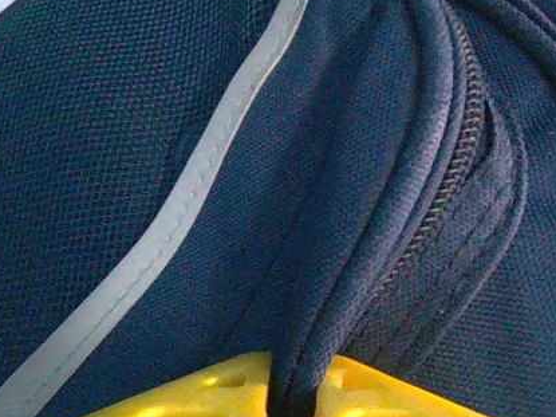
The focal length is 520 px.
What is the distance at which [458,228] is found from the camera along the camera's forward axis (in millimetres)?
114

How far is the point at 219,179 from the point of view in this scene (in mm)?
127

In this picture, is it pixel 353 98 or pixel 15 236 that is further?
pixel 15 236

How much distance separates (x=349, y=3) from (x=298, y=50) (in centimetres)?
1.7

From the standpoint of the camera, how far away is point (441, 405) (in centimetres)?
7.2

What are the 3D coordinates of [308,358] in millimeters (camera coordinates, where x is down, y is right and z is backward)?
(24, 5, -86)

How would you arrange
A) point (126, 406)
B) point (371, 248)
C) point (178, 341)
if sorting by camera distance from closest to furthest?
point (126, 406) < point (371, 248) < point (178, 341)

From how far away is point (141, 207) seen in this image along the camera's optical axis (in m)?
0.126

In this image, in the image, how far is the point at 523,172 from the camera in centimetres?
12.4

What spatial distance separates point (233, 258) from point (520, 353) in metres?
0.068

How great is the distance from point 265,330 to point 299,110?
0.168ft

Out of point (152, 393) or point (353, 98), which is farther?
point (353, 98)

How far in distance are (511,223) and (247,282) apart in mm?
62

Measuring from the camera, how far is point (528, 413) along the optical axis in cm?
11.3

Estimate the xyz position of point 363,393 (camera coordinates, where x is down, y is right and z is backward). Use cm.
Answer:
(2.6, 1.2, -7.5)

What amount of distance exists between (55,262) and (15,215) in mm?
18

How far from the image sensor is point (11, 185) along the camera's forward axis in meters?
0.135

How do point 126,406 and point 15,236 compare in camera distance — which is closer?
point 126,406

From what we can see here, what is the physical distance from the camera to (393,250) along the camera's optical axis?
0.327 feet

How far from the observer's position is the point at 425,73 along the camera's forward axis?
0.346 ft

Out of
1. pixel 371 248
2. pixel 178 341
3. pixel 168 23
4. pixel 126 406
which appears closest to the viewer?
pixel 126 406

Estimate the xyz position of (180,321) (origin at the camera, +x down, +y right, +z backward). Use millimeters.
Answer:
(26, -22, -120)
